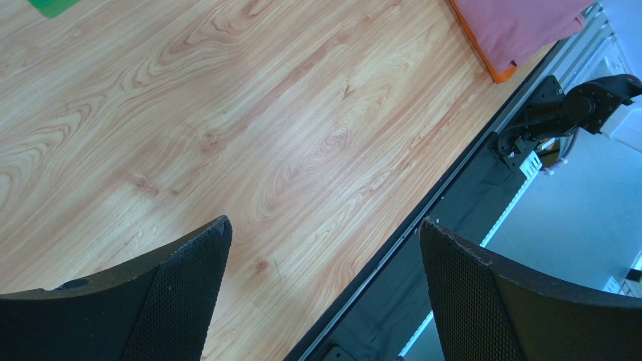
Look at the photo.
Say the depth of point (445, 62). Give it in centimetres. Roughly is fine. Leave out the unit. 52
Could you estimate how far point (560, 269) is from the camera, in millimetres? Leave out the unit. 641
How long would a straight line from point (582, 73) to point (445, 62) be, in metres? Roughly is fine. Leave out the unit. 0.35
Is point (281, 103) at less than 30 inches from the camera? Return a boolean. True
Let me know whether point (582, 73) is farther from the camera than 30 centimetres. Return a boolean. True
